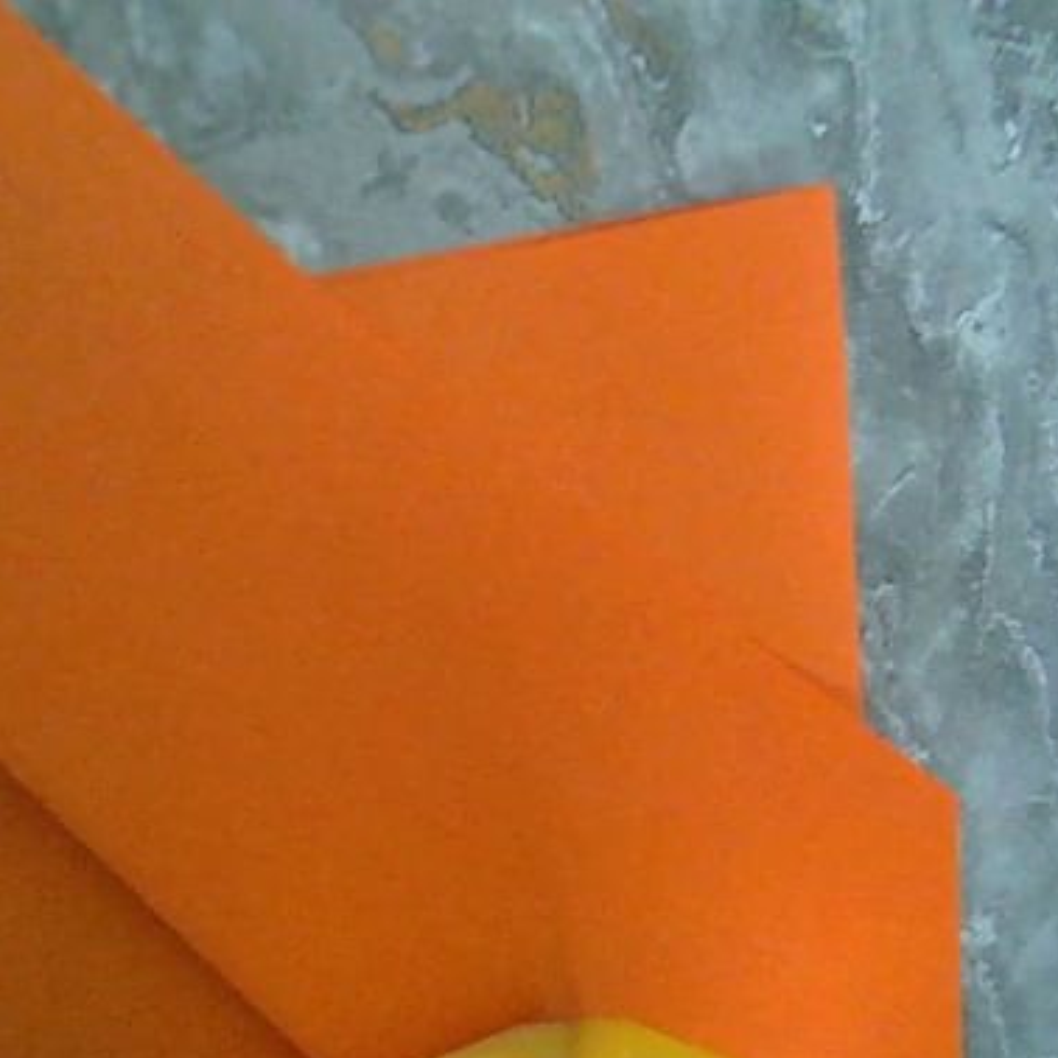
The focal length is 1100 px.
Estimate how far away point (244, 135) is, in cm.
6.2
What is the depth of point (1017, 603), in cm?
11.3
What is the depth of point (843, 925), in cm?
10.1
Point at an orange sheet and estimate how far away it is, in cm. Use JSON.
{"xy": [264, 591], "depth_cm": 6.6}
